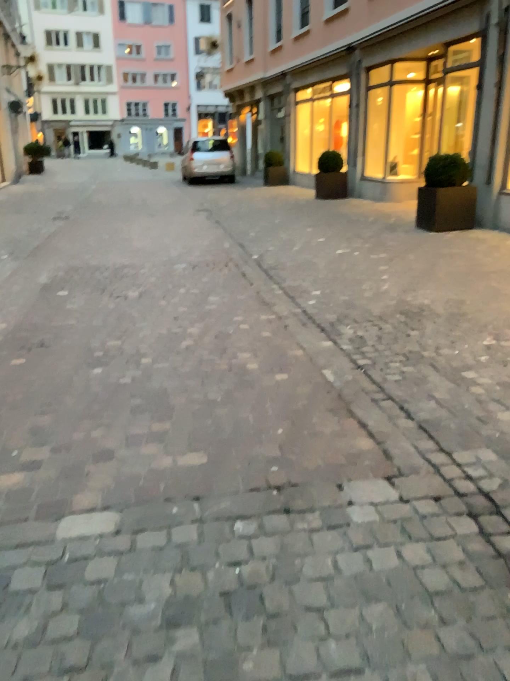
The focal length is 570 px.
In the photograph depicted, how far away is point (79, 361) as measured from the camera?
3510 mm

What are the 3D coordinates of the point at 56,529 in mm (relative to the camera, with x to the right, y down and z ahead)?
(-688, 681, 1978)

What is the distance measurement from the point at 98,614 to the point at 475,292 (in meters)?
4.16

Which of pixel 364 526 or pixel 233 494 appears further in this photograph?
pixel 233 494

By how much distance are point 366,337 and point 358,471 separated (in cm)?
171

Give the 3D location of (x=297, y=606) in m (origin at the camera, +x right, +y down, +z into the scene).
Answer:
(0.13, 0.79, 1.65)

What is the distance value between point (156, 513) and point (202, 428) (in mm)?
663

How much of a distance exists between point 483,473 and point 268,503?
34.8 inches

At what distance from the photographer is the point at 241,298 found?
16.3ft

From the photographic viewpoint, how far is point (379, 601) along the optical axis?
65.5 inches

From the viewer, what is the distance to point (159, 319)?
436 cm

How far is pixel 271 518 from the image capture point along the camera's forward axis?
201 cm

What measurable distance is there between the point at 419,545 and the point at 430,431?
837 mm

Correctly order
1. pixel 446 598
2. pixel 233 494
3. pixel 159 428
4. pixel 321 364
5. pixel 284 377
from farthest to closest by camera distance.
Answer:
1. pixel 321 364
2. pixel 284 377
3. pixel 159 428
4. pixel 233 494
5. pixel 446 598

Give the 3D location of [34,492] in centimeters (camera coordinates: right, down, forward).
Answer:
(-85, 61, 220)

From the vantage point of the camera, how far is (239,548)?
187cm

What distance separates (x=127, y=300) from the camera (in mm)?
4898

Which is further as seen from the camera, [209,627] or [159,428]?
[159,428]

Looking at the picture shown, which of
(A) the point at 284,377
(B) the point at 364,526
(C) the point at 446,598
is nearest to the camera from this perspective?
(C) the point at 446,598

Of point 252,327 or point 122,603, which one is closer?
point 122,603

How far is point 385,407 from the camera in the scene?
2896 millimetres

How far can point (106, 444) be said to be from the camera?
2.54 m

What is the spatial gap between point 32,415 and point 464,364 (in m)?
2.43
